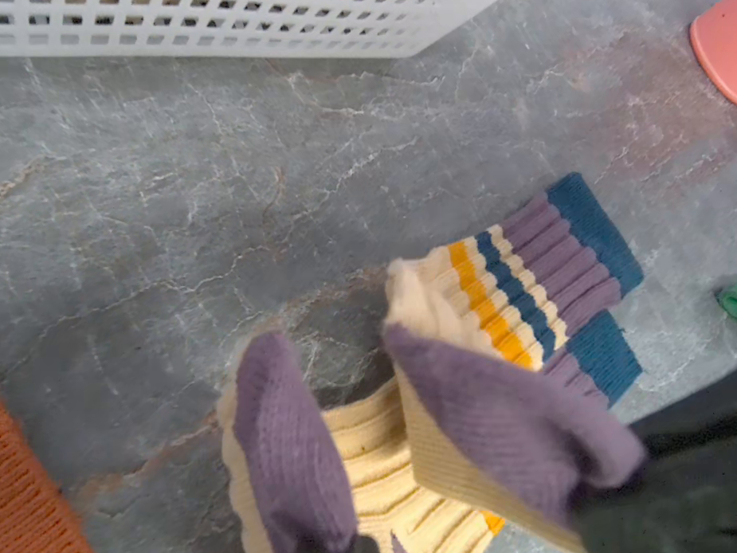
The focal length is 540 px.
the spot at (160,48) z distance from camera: 0.210 m.
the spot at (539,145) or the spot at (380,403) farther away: The spot at (539,145).
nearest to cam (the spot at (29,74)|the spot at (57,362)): The spot at (57,362).
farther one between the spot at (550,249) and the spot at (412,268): The spot at (550,249).
